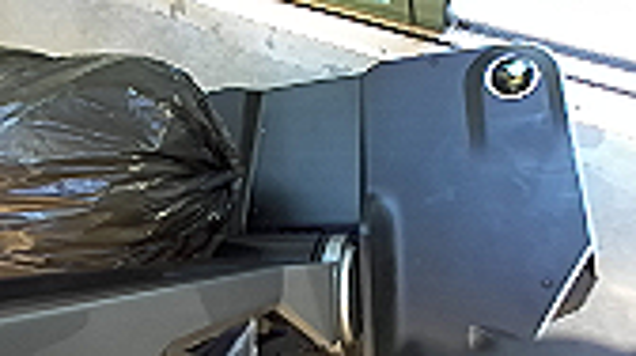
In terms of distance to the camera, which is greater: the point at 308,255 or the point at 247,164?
point at 247,164
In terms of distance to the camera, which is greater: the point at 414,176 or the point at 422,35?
point at 422,35
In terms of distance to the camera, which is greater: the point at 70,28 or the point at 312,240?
point at 70,28
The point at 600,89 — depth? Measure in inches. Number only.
24.1
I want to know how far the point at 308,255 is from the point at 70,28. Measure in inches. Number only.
55.0
